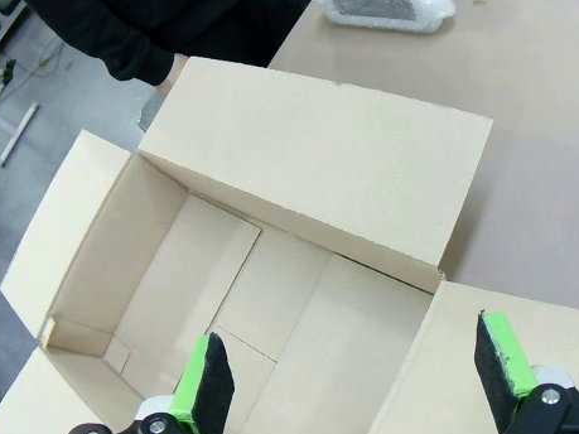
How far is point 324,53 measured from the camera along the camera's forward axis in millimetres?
563

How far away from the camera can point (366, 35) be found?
54.5 cm

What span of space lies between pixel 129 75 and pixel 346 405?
2.035 feet

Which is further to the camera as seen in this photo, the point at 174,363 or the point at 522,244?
the point at 174,363

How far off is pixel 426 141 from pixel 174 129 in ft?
0.862

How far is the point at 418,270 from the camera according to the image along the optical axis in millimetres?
339

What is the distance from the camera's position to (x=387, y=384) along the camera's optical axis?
1.255 feet

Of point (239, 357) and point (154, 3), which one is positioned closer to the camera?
point (239, 357)

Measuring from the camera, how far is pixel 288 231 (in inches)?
18.81

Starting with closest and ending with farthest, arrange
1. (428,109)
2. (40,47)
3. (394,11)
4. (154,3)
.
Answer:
(428,109) < (394,11) < (154,3) < (40,47)

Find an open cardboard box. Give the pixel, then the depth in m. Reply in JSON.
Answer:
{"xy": [308, 215], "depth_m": 0.360}

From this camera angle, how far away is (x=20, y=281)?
50.1 centimetres

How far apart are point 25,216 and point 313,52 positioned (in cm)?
229.4

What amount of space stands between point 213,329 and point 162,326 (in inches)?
2.95

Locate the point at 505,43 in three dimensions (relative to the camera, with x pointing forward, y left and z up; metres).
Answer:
(0.458, -0.246, 0.201)

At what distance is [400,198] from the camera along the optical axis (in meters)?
0.328

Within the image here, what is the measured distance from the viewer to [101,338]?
527 millimetres

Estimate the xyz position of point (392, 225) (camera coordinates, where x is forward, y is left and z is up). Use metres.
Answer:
(0.325, -0.075, -0.006)
